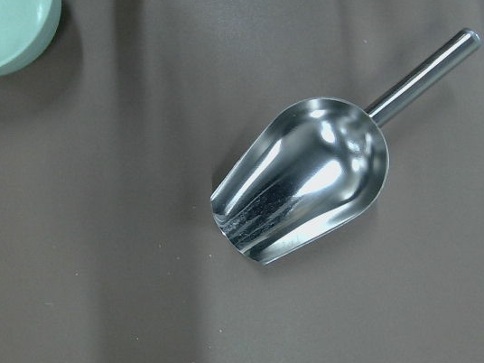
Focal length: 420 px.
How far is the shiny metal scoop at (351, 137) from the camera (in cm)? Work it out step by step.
True size ≈ 7.9 cm
Endpoints: (327, 97), (382, 188)
Size in the image = √((382 − 327)² + (188 − 97)²) = 106 px
Depth = focal length × true size / size in the image = 420 × 7.9 / 106 = 31.3 cm
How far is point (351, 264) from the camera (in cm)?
34.8
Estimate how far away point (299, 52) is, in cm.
35.7
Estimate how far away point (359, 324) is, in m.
0.346
